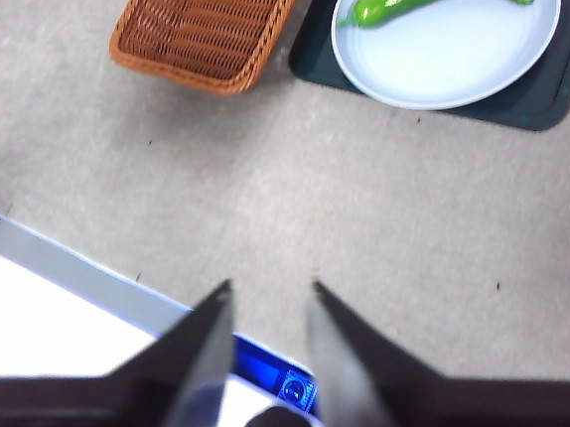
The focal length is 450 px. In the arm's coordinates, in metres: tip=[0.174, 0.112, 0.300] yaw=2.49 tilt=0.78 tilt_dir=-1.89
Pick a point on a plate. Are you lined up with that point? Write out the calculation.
Plate: at (458, 49)
Spot straight below the gripper: (373, 354)
Offset right in the image ≈ 0.099 m
Offset up in the image ≈ 0.272 m
Image right, in the arm's axes = (cos(yaw), sin(yaw)) = (cos(2.49), sin(2.49)) = (-0.795, 0.606)
Image up, in the arm's axes = (-sin(yaw), cos(yaw)) = (-0.606, -0.795)
Move = offset right × image right + offset up × image up = 0.099 × (-0.795, 0.606) + 0.272 × (-0.606, -0.795) = (-0.244, -0.156) m
New position = tip + move = (0.174, 0.112) + (-0.244, -0.156) = (-0.070, -0.044) m
Length of the move = √((-0.244)² + (-0.156)²) = 0.290 m
Lined up (within 0.02 m)? 0.290 ≥ 0.02, so no
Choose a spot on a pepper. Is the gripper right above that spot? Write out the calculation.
Pepper: at (389, 2)
Spot straight below the gripper: (373, 354)
Offset right in the image ≈ 0.042 m
Offset up in the image ≈ 0.318 m
Image right, in the arm's axes = (cos(yaw), sin(yaw)) = (cos(2.49), sin(2.49)) = (-0.795, 0.606)
Image up, in the arm's axes = (-sin(yaw), cos(yaw)) = (-0.606, -0.795)
Move = offset right × image right + offset up × image up = 0.042 × (-0.795, 0.606) + 0.318 × (-0.606, -0.795) = (-0.226, -0.227) m
New position = tip + move = (0.174, 0.112) + (-0.226, -0.227) = (-0.052, -0.115) m
Length of the move = √((-0.226)² + (-0.227)²) = 0.320 m
Lined up (within 0.02 m)? 0.320 ≥ 0.02, so no
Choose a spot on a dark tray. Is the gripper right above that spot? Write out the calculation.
Dark tray: at (537, 100)
Spot straight below the gripper: (373, 354)
Offset right in the image ≈ 0.156 m
Offset up in the image ≈ 0.208 m
Image right, in the arm's axes = (cos(yaw), sin(yaw)) = (cos(2.49), sin(2.49)) = (-0.795, 0.606)
Image up, in the arm's axes = (-sin(yaw), cos(yaw)) = (-0.606, -0.795)
Move = offset right × image right + offset up × image up = 0.156 × (-0.795, 0.606) + 0.208 × (-0.606, -0.795) = (-0.250, -0.071) m
New position = tip + move = (0.174, 0.112) + (-0.250, -0.071) = (-0.076, 0.041) m
Length of the move = √((-0.250)² + (-0.071)²) = 0.260 m
Lined up (within 0.02 m)? 0.260 ≥ 0.02, so no
